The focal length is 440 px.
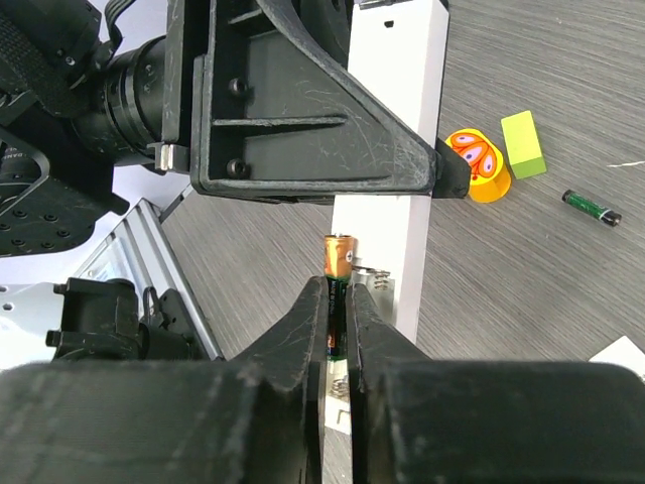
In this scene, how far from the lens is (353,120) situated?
14.3 cm

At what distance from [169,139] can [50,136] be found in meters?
0.10

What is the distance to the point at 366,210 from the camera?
14.8cm

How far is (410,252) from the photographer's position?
144mm

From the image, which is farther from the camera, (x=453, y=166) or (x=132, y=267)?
(x=132, y=267)

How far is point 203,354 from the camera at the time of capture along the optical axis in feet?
1.56

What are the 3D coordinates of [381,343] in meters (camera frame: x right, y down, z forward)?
(0.012, 0.021, 0.090)

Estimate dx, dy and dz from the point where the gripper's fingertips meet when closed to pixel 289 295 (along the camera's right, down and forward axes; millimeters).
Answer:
(-39, 38, 302)

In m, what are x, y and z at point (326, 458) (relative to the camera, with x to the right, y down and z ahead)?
(0.003, 0.177, 0.355)

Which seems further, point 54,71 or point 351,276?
point 54,71

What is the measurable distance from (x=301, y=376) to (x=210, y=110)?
116 millimetres

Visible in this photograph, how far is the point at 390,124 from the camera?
0.444ft

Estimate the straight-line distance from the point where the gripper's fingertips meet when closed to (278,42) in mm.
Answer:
93

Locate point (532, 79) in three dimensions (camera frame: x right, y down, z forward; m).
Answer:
(0.198, -0.153, 0.398)

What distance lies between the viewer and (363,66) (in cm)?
15.0

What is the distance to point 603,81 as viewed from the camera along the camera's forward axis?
358mm

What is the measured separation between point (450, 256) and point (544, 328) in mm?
95

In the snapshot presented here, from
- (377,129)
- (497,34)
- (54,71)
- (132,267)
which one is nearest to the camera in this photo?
(377,129)

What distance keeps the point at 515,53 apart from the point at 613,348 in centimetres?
29.7

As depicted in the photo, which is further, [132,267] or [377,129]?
[132,267]

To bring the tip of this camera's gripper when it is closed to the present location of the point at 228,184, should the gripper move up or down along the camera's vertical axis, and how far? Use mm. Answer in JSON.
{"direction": "up", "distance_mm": 38}

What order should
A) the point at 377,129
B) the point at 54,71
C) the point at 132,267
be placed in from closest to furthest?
1. the point at 377,129
2. the point at 54,71
3. the point at 132,267

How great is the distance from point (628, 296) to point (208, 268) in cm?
43.3

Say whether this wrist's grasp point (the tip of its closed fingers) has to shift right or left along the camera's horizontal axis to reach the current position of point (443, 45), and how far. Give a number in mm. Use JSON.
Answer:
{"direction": "right", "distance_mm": 36}

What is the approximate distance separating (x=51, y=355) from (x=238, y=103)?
0.988 ft

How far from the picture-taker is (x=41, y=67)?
7.60 inches

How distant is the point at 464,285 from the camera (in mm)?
351
